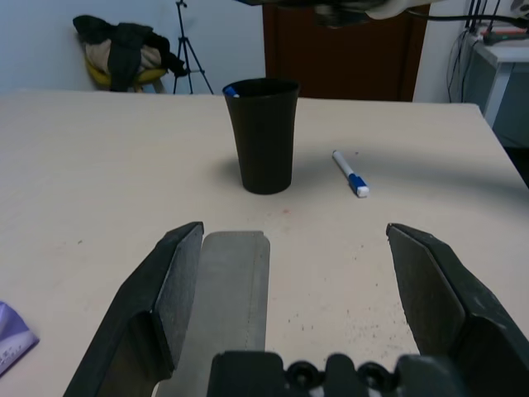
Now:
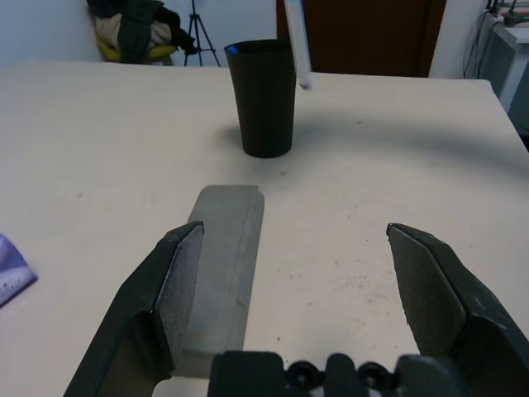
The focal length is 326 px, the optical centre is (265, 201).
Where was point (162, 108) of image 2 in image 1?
[157, 141]
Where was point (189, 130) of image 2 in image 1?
[187, 165]
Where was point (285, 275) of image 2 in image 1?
[297, 328]
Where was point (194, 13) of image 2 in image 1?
[183, 36]
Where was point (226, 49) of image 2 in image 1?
[224, 90]
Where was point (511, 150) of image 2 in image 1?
[507, 180]
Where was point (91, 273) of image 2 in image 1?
hidden
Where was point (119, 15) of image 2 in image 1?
[108, 41]
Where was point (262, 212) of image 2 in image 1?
[268, 257]
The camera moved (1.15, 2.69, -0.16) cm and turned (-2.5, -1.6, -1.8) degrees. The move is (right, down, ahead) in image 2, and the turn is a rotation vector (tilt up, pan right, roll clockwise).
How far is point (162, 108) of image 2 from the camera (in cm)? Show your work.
Match in image 1: (157, 141)
Lens distortion: small
With the camera's turn undone = (157, 141) rotated by (2.5, 1.6, 1.8) degrees = (168, 124)
Disparity in y = 124 - 108 = 16 px
Pixels from centre = 124 - 201 = -77 px
Depth = (focal length · move down - pixels from centre · move ahead) / disparity = (326 · 2.69 - (-77) · (-0.16)) / 16 = (876.94 - 12.32) / 16 = 864.62 / 16 = 54.0 cm
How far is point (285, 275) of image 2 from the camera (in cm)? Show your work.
Match in image 1: (297, 328)
Lens distortion: small
With the camera's turn undone = (297, 328) rotated by (2.5, 1.6, 1.8) degrees = (302, 313)
Disparity in y = 313 - 275 = 38 px
Pixels from centre = 313 - 201 = 112 px
Depth = (focal length · move down - pixels from centre · move ahead) / disparity = (326 · 2.69 - 112 · (-0.16)) / 38 = (876.94 - (-17.92)) / 38 = 894.86 / 38 = 23.5 cm
